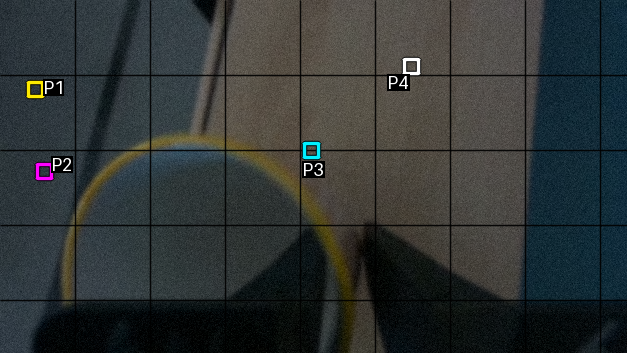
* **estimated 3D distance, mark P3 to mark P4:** 0.08 m
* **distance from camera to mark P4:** 0.18 m
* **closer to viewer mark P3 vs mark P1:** mark P3
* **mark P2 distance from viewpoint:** 1.42 m
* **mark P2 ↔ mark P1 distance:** 0.43 m
